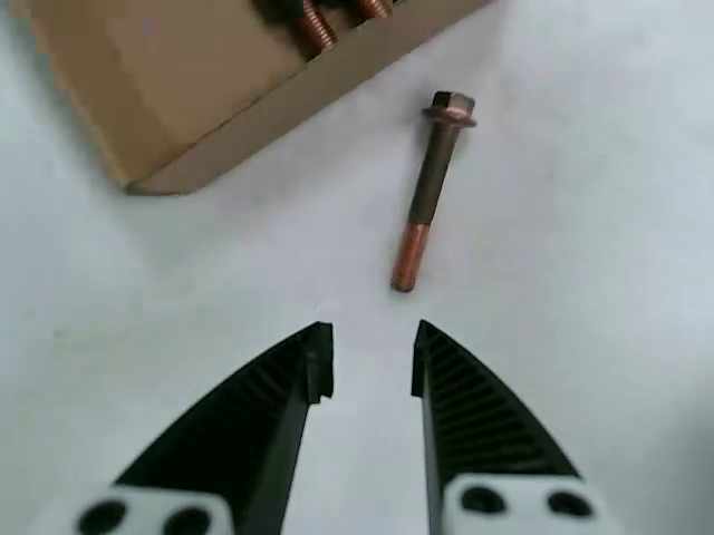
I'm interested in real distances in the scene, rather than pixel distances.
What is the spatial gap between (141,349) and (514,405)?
0.574 feet

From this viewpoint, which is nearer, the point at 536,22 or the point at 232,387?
the point at 232,387

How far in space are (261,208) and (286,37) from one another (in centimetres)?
6.6

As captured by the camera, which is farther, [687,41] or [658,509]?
[658,509]

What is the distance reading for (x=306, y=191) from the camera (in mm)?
203

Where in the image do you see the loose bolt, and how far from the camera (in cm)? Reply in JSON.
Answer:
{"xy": [434, 195], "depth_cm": 18.8}

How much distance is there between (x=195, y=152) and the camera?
15.8 cm

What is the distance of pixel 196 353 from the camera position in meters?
0.218

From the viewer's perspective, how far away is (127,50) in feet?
0.645

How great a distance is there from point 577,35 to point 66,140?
0.205m

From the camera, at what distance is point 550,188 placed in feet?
0.633

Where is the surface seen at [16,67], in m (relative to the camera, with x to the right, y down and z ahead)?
(-0.140, -0.082, 0.206)

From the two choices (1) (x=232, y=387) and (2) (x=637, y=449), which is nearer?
(1) (x=232, y=387)

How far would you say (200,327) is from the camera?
216 mm

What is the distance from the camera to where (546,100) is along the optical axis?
0.619 feet

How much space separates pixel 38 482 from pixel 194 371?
3.86 inches

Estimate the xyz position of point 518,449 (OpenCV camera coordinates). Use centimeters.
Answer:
(2.7, 3.1, 8.6)

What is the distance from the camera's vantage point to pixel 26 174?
21.2 cm
